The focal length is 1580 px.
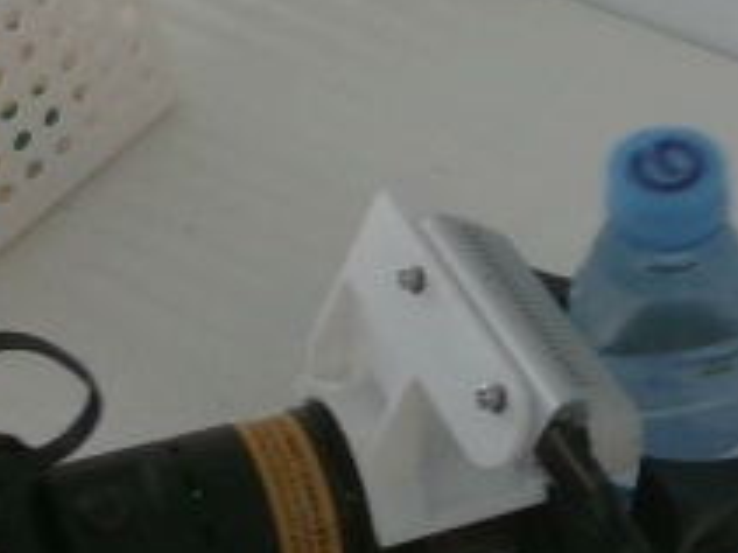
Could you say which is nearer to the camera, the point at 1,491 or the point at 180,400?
the point at 1,491

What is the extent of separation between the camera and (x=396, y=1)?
0.728 m

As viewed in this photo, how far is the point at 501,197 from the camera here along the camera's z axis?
2.107 ft

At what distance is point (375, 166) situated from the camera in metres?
0.660

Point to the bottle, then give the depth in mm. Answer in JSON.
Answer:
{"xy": [676, 306], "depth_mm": 400}

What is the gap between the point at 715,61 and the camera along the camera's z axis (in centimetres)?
68.2

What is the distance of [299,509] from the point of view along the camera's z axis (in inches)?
15.47

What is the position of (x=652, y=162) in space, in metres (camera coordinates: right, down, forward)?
(0.068, -0.028, 0.378)

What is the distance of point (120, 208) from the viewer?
66.0 centimetres

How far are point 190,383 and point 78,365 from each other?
0.131 ft

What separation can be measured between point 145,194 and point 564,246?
6.83 inches

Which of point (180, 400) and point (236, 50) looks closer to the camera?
point (180, 400)

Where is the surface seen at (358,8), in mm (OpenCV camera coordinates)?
(-4, -121, 727)

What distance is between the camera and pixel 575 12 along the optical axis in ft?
2.340

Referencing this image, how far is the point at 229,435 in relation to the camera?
405mm

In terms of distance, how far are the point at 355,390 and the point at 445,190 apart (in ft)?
0.810

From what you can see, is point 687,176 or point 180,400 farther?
point 180,400

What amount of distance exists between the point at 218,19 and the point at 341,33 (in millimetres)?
57
